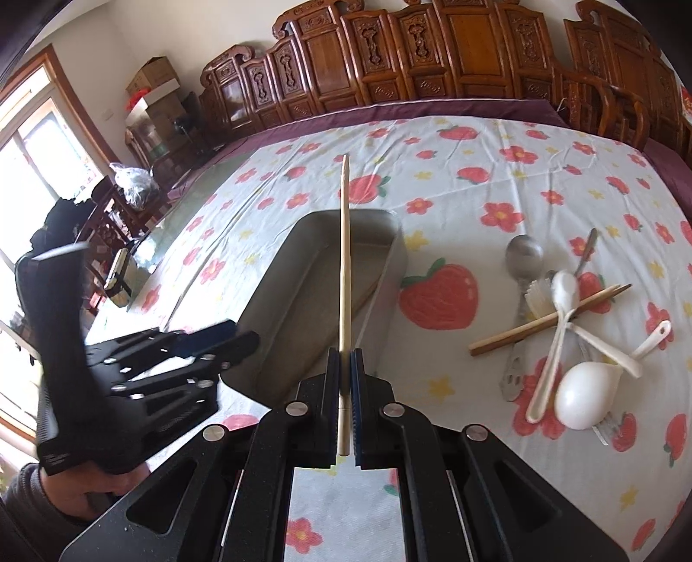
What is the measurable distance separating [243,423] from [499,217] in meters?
0.362

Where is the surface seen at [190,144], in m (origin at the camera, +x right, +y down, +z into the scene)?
(-1.036, -0.989, 1.372)

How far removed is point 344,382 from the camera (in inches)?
4.40

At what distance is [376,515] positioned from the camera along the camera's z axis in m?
0.147

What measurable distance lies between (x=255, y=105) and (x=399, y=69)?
888 mm

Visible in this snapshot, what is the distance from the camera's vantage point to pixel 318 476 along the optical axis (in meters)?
0.179

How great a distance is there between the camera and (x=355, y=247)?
0.310 metres

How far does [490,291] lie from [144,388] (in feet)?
0.910

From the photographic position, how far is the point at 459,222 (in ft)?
0.939

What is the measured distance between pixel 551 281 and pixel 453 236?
121mm

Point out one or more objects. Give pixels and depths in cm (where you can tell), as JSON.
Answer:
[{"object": "tablecloth", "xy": [476, 173], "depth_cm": 33.0}, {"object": "metal tray", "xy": [277, 303], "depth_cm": 27.6}, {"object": "metal spoon", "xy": [523, 255], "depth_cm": 21.6}, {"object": "pale chopstick", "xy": [344, 260]}]

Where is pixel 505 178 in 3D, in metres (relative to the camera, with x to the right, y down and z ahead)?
(0.230, -0.161, 0.305)

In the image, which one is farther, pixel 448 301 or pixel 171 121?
pixel 171 121

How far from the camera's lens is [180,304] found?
1.243ft

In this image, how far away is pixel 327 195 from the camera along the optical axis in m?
0.407

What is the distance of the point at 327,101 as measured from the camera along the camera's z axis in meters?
1.100

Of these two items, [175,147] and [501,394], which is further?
[175,147]

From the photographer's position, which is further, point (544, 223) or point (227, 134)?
point (227, 134)
